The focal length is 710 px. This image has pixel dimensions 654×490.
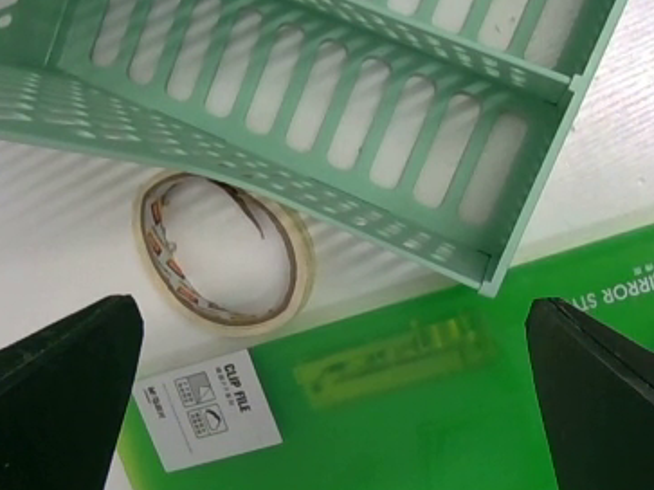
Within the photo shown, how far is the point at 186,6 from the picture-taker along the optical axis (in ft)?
1.196

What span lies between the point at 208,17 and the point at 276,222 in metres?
0.111

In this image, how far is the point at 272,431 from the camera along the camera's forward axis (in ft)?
1.200

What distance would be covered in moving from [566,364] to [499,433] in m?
0.231

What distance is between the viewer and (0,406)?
0.095m

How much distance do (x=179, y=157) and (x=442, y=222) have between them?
0.138 m

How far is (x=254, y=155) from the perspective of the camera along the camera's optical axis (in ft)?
1.169

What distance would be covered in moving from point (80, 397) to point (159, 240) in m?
0.265

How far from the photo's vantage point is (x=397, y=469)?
1.163ft

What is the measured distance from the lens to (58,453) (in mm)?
113

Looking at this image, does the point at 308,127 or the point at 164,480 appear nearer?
the point at 308,127

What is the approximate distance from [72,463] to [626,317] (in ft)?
0.877

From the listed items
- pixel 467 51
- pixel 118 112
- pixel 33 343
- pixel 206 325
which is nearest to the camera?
pixel 33 343

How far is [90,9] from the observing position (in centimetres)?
37.6

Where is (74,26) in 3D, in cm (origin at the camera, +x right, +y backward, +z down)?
(-13.4, -37.9, -11.7)

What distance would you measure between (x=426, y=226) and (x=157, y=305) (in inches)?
6.02

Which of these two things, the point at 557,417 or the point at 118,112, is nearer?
the point at 557,417

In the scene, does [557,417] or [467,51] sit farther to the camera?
[467,51]

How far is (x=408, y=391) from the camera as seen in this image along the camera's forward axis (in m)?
0.349

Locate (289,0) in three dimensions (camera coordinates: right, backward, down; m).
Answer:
(-0.018, -0.347, -0.121)

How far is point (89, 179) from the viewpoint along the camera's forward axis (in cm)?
39.1

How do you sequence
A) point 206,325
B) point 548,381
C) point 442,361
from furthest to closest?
point 206,325 → point 442,361 → point 548,381

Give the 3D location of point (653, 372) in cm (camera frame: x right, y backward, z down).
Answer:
(4.6, -9.7, 1.8)
